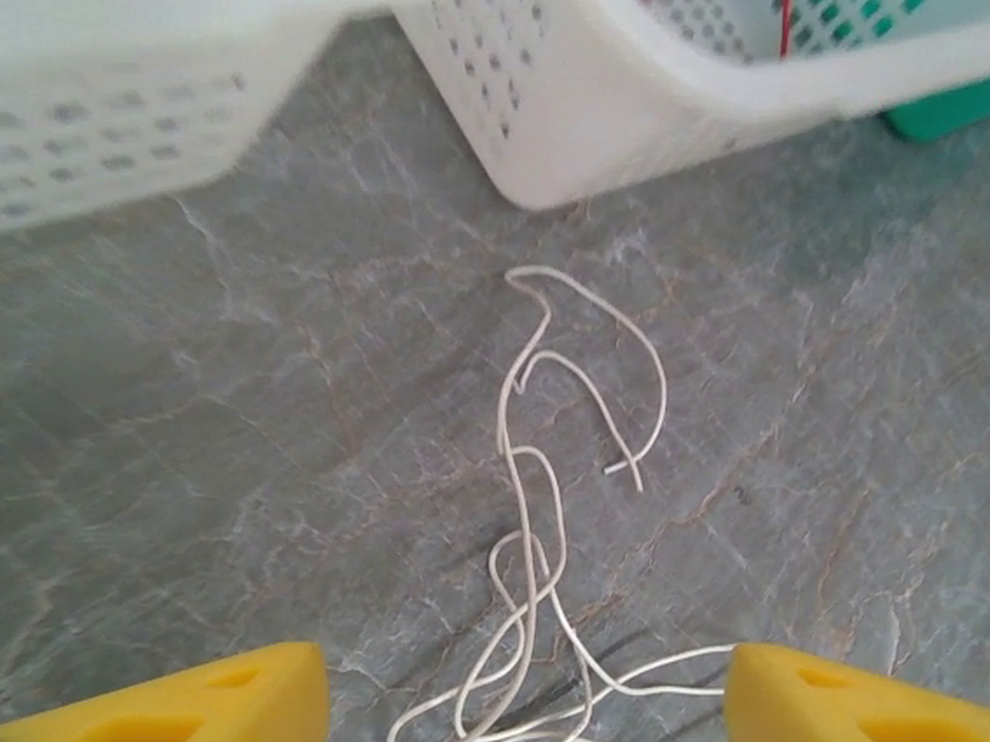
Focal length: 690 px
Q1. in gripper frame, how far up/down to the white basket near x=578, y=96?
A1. Move 70 mm up.

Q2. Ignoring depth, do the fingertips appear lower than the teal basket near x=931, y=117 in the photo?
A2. Yes.

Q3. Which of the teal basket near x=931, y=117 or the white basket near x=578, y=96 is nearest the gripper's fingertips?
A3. The white basket — that one's closer.

